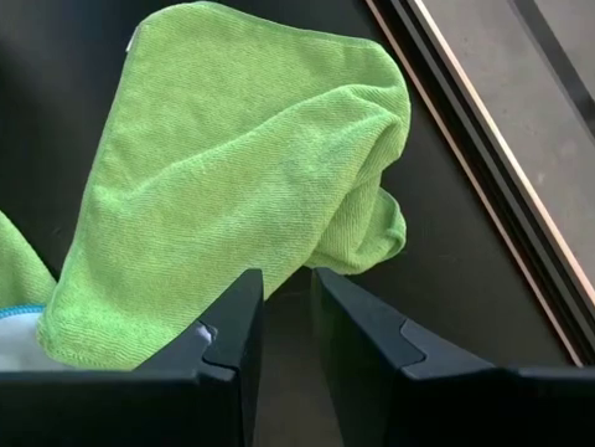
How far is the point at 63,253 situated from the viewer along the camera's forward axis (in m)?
0.266

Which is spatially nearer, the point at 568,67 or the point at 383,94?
the point at 383,94

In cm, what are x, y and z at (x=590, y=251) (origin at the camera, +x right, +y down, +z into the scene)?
(92.0, 8.8, 135.6)

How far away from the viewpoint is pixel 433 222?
0.328 m

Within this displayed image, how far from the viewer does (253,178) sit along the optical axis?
0.280 m

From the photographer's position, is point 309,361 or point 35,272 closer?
point 35,272

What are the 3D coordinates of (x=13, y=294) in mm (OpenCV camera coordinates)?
(-188, 47, 248)

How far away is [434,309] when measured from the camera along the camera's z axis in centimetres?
31.6

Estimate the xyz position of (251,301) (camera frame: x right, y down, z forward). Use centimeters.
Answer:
(-1.0, 1.6, 8.2)

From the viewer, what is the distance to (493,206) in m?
0.333

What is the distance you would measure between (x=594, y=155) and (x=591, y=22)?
1.611 ft

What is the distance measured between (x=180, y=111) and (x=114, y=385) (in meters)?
0.288

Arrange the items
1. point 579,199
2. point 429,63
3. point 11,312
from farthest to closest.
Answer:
point 579,199
point 429,63
point 11,312

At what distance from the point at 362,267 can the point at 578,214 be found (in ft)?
4.512

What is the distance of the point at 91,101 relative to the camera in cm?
28.8

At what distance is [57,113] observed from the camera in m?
0.282

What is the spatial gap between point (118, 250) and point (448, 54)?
11.88 inches

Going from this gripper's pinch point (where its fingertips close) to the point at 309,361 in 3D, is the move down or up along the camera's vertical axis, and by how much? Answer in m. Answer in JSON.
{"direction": "down", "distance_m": 0.080}

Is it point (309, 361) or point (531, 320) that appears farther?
point (531, 320)

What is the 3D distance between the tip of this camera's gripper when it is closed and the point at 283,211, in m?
0.158

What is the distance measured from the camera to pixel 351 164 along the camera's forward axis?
0.875 feet

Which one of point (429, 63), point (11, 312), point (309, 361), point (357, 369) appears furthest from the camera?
point (429, 63)

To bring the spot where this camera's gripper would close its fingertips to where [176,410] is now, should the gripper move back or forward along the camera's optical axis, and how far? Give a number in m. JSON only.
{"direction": "back", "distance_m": 0.077}

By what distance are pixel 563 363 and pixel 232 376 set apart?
1.182ft

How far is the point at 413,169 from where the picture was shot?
1.090ft

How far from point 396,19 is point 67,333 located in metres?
0.336

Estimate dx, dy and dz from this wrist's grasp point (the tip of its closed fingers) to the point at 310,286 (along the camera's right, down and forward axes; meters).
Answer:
(0.009, 0.027, 0.189)
